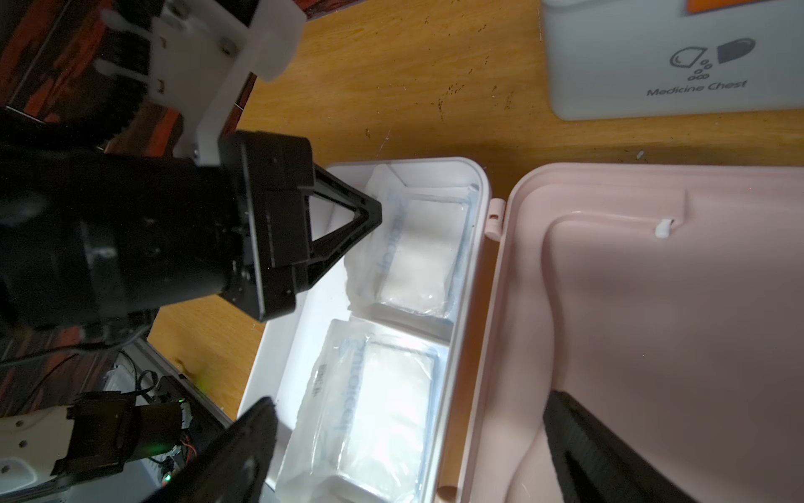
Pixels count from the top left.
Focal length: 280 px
Please say whether the lid at pixel <652, 305> lies to the right of the robot's hand.
1) No
2) Yes
2) Yes
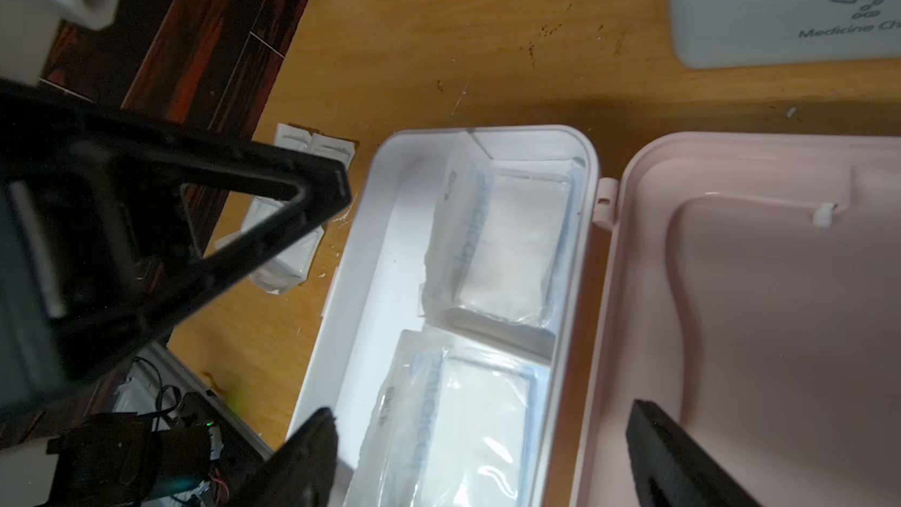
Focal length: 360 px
Please say whether the pink lid at pixel <792, 318> lies to the right of the robot's hand.
1) No
2) Yes
2) Yes
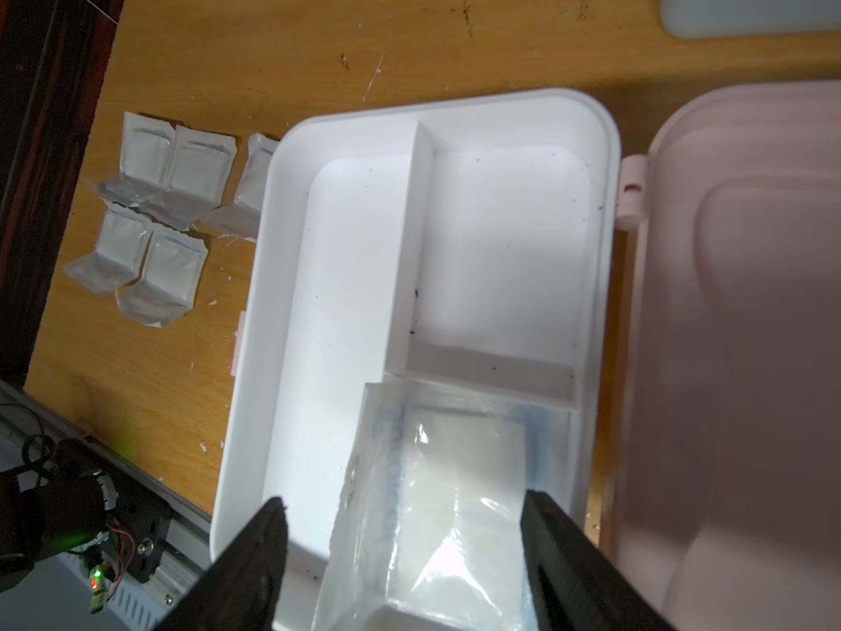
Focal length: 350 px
Please say whether the lid at pixel <761, 327> lies to the right of the robot's hand.
1) Yes
2) No
1) Yes
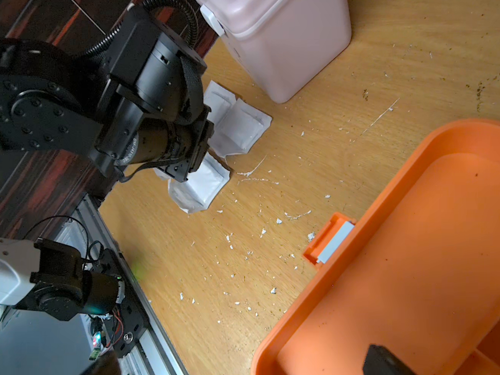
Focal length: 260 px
Please say whether the orange tray at pixel <443, 247> lies to the right of the robot's hand.
1) Yes
2) No
1) Yes
